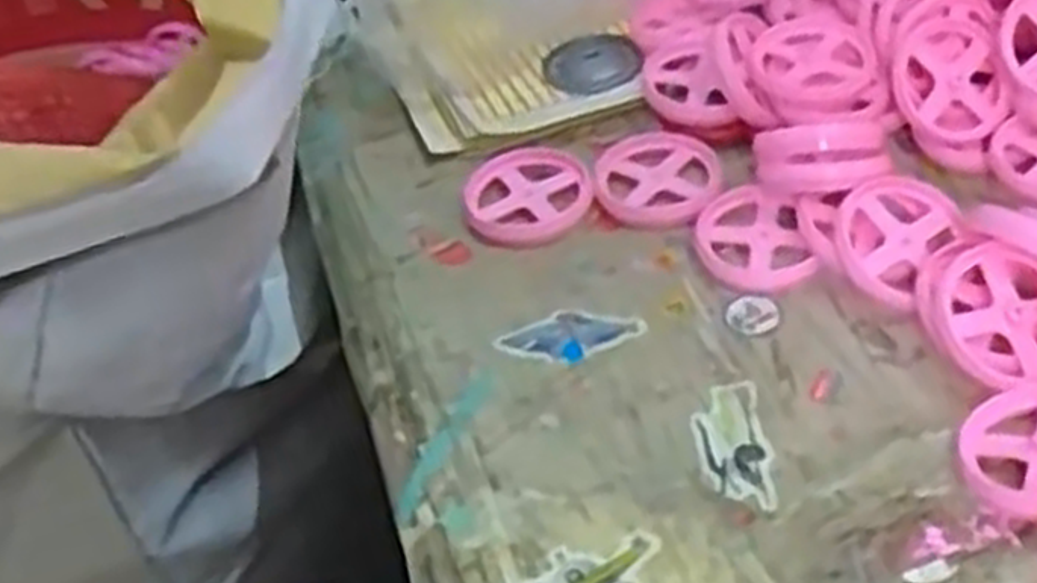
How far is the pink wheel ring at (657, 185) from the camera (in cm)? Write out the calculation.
Endpoints: (593, 179), (722, 179)
Physical span ≈ 6.6 cm
Apparent span = 722 - 593 = 129 px
Focal length ≈ 1210 px
Distance from the camera = focal length · physical span / apparent span = 1210 · 6.6 / 129 = 61.9 cm
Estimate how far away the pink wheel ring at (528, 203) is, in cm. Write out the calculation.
Endpoints: (462, 196), (594, 196)
Physical span ≈ 6.7 cm
Apparent span = 594 - 462 = 132 px
Distance from the camera = focal length · physical span / apparent span = 1210 · 6.7 / 132 = 61.4 cm
